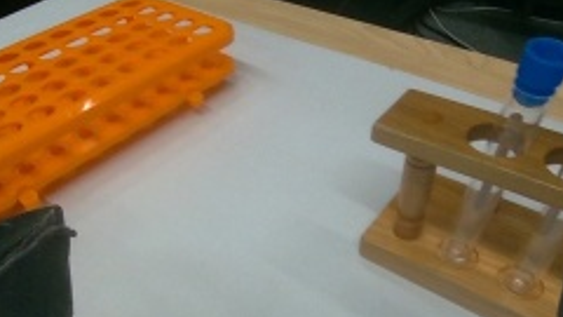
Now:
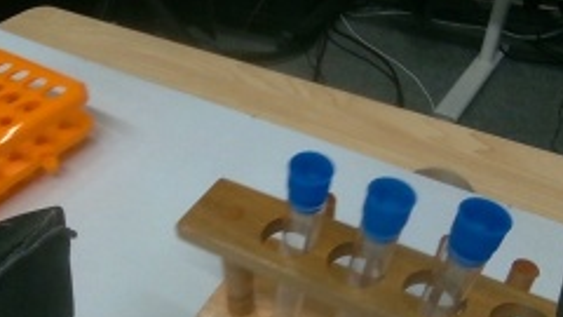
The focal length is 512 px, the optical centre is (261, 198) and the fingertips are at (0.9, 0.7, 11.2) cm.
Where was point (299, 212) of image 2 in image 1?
[526, 101]
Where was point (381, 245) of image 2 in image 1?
out of view
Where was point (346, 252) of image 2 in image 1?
[558, 159]
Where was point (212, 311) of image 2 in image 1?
[377, 233]
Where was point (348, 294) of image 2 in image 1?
out of view
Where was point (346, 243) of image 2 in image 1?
[560, 147]
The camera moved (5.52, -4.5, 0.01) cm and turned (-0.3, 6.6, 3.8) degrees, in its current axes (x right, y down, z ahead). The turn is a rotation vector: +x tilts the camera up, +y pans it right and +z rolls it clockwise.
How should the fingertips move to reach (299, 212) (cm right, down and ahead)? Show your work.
Same point in image 1: (526, 101)
Lens distortion: small
Without the rotation = (526, 101) rotated by (0.3, -6.6, -3.8) degrees = (449, 88)
Shift in x = 449 - 299 = 150 px
Pixels from centre = 449 - 261 = 188 px
Depth = (focal length * move right - pixels from centre * move ahead) / shift = (512 * 5.52 - 188 * 0.01) / 150 = (2826.24 - 1.88) / 150 = 2824.36 / 150 = 18.8 cm
Right of the camera = (x - centre x) * depth / focal length = (299 - 261) * 18.8 / 512 = 1.4 cm
Down from the camera = (y - centre y) * depth / focal length = (212 - 198) * 18.8 / 512 = 0.5 cm
From the fingertips = (right, down, depth) - fingertips = (1.4, 0.5, 18.8) - (0.9, 0.7, 11.2) = (0.5, -0.2, 7.6) cm
Between the fingers? no
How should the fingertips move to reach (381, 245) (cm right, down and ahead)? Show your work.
Same point in image 1: out of view, so can't triangulate
Depth ≈ 17.6 cm
Right of the camera = (x - centre x) * depth / focal length = (381 - 261) * 17.6 / 512 = 4.1 cm
Down from the camera = (y - centre y) * depth / focal length = (245 - 198) * 17.6 / 512 = 1.6 cm
From the fingertips = (right, down, depth) - fingertips = (4.1, 1.6, 17.6) - (0.9, 0.7, 11.2) = (3.2, 0.9, 6.4) cm
Between the fingers? no
